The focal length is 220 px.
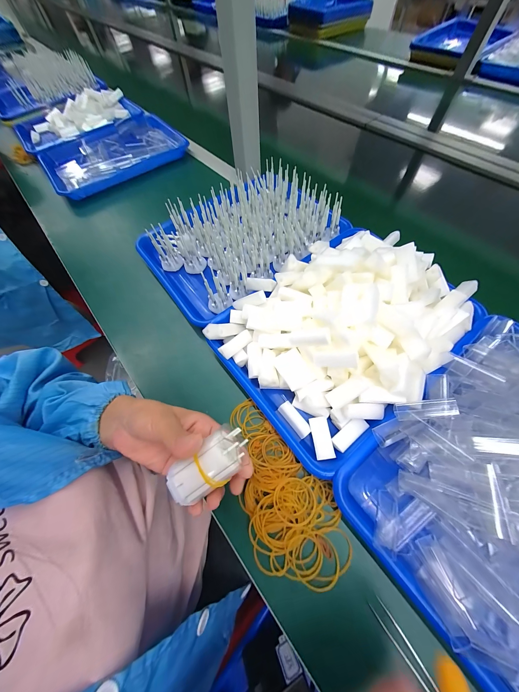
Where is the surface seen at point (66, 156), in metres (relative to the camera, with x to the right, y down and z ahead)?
(-0.541, -0.531, 0.620)

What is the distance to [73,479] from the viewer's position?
19.5 centimetres

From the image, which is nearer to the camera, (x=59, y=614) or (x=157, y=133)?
(x=59, y=614)

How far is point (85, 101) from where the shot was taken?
2.384 ft

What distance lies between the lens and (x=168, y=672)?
7.74 inches

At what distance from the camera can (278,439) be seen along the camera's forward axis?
0.890 feet

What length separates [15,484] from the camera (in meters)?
0.166

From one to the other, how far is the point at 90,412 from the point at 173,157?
0.662 meters

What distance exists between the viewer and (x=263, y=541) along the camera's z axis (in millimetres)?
232

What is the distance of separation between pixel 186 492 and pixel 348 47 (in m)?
2.025

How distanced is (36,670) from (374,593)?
0.851ft

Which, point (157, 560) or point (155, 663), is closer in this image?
point (155, 663)

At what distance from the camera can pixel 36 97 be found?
2.528 ft

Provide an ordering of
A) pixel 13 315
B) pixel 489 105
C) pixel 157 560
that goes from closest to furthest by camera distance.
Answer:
pixel 157 560 → pixel 13 315 → pixel 489 105

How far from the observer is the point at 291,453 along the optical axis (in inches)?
10.09

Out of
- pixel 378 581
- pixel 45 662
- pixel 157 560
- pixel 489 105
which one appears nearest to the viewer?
pixel 45 662

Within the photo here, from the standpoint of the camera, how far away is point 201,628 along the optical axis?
0.786ft

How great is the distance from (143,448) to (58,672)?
132mm

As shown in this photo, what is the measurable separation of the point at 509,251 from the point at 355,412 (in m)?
1.719

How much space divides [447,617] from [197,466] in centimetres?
24.2

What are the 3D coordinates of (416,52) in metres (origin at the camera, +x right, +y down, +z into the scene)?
(0.600, -1.120, 0.848)

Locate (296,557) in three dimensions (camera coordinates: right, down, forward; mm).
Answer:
(37, 214, 225)

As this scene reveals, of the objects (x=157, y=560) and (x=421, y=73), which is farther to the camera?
(x=421, y=73)
